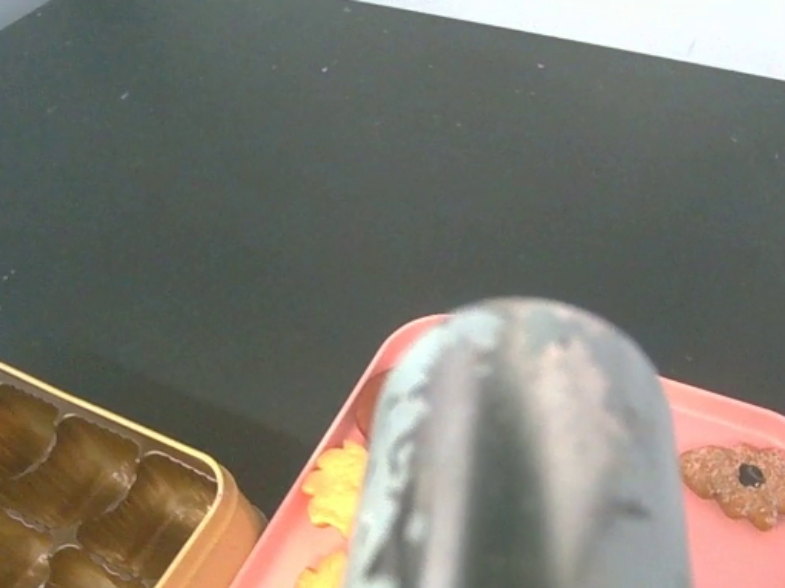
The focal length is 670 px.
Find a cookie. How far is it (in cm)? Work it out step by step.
Pixel: (741, 476)
Opposite edges: (745, 444), (745, 518)
Apparent span = 518 - 444 = 74 px
Physical span ≈ 3.3 cm
Depth = focal length × physical span / apparent span = 670 × 3.3 / 74 = 29.9 cm
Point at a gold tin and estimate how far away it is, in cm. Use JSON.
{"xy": [52, 533], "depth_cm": 24.5}
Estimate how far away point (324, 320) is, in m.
0.367
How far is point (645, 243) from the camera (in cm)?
39.3
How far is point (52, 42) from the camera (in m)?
0.578
